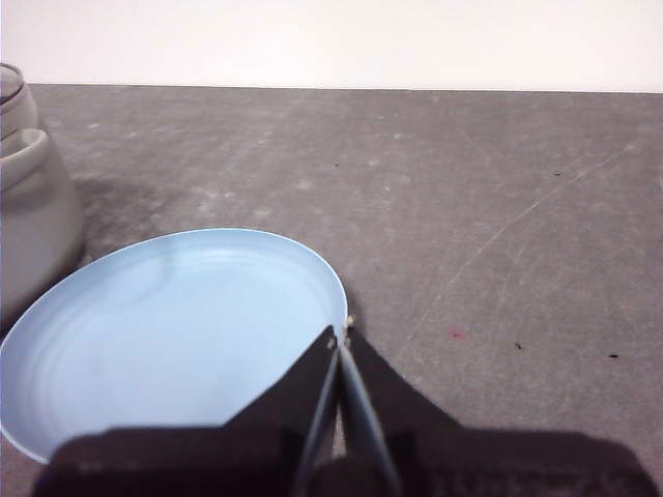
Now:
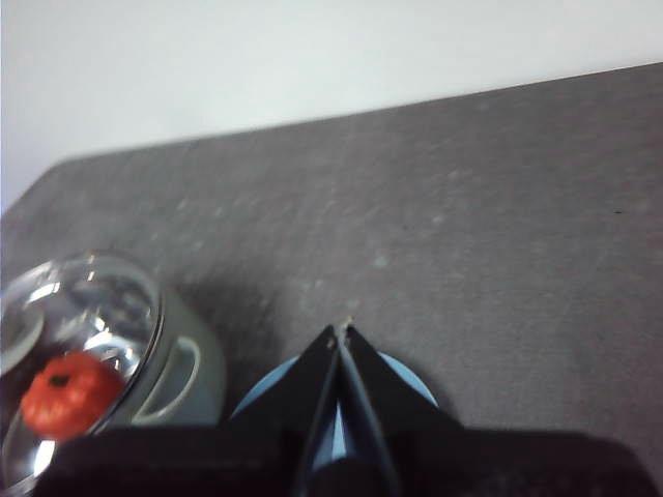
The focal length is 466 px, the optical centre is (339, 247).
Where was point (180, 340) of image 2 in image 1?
[24, 131]
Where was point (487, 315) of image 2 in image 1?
[412, 233]
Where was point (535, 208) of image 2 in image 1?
[475, 164]
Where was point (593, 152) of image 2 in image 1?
[536, 135]
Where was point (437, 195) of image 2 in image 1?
[377, 146]
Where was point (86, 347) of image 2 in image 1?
out of view
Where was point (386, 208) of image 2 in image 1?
[321, 150]
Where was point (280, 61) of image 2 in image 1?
[242, 16]
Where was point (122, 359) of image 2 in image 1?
out of view
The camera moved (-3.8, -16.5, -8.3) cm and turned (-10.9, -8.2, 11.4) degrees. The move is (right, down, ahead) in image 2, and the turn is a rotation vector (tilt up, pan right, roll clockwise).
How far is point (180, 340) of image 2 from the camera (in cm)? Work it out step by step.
Match in image 1: (24, 131)
Lens distortion: small
Corrected for the turn = (24, 131) rotated by (10.9, 8.2, -11.4) degrees = (76, 104)
Shift in y = 104 − 340 = -236 px
Pixels from centre = 104 − 247 = -143 px
Depth = (focal length × move down − pixels from centre × move ahead) / shift = (466 × (-16.5) − (-143) × (-8.3)) / (-236) = (-7689 − 1186.9) / (-236) = -8875.9 / (-236) = 37.6 cm
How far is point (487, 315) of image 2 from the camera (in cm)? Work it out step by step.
Match in image 1: (412, 233)
Lens distortion: small
Corrected for the turn = (412, 233) rotated by (10.9, 8.2, -11.4) degrees = (472, 119)
Shift in y = 119 − 315 = -196 px
Pixels from centre = 119 − 247 = -128 px
Depth = (focal length × move down − pixels from centre × move ahead) / shift = (466 × (-16.5) − (-128) × (-8.3)) / (-196) = (-7689 − 1062.4) / (-196) = -8751.4 / (-196) = 44.6 cm
